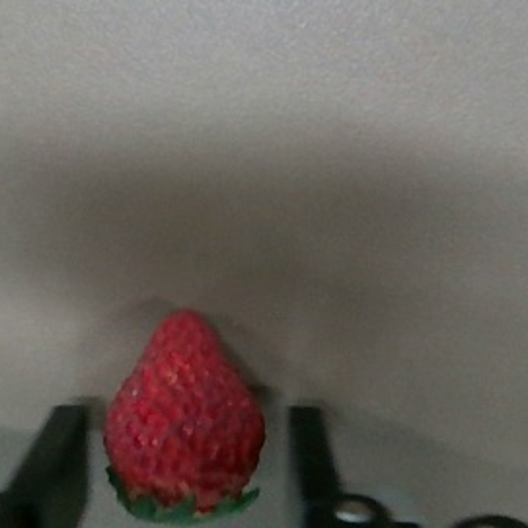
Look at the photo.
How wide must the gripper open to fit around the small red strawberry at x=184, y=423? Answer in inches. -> 1.1 inches
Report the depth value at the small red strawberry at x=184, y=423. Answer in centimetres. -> 13.1 centimetres
